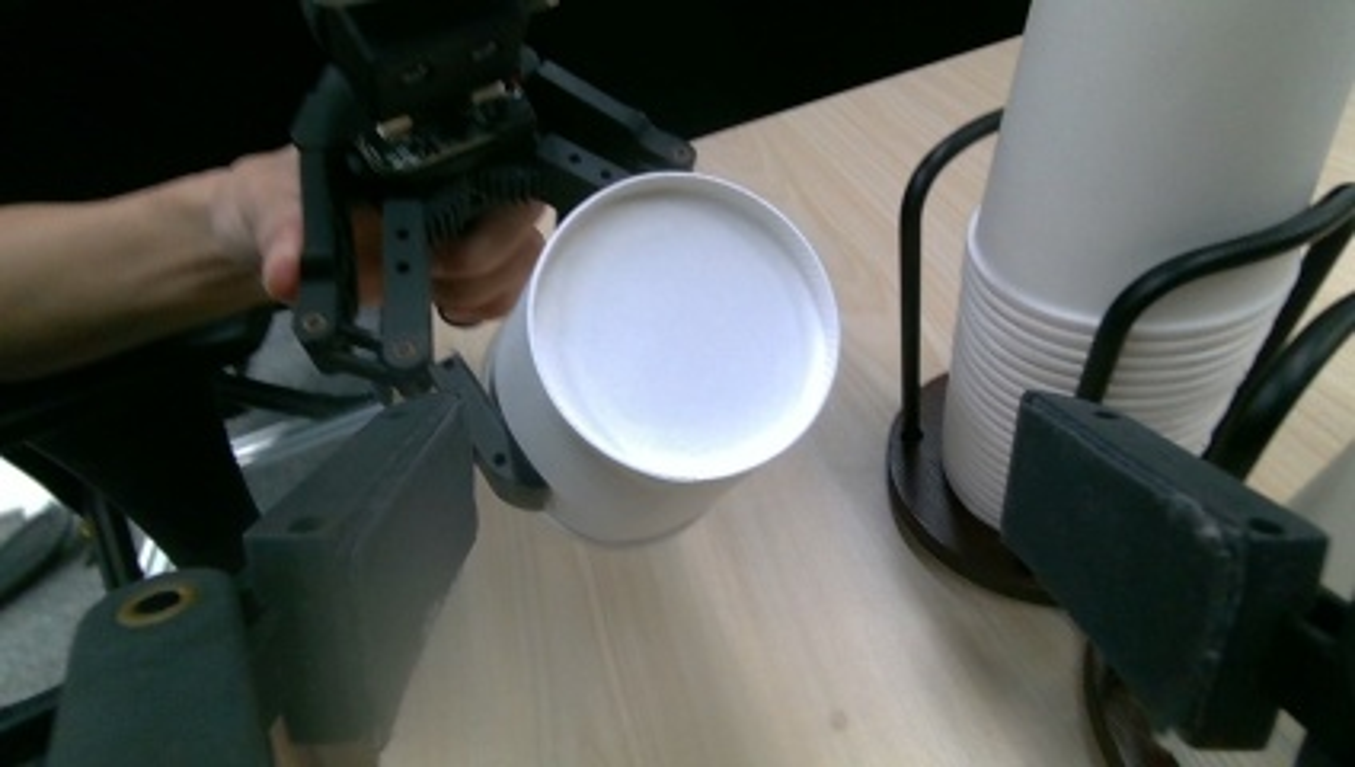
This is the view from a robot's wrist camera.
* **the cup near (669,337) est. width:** 2.8 inches.
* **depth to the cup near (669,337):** 4.5 inches.
